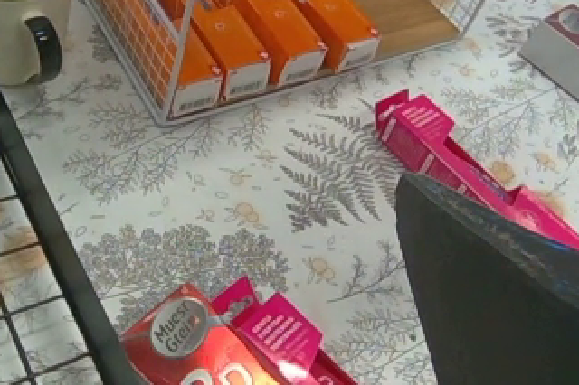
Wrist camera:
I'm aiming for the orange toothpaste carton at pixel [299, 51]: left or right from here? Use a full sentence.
Compared with the jaws, the orange toothpaste carton at pixel [299, 51] is off to the right.

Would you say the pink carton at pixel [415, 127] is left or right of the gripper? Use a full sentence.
Horizontally, the pink carton at pixel [415, 127] is offset from the gripper to the right.

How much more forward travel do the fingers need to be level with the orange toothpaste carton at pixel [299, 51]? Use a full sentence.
Counting only the direction the gripper points, the orange toothpaste carton at pixel [299, 51] is ahead of the jaw tips by 28 cm.

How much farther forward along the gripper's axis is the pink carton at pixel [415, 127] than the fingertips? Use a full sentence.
In the pointing direction, the distance still to close between the jaws and the pink carton at pixel [415, 127] is 23 cm.

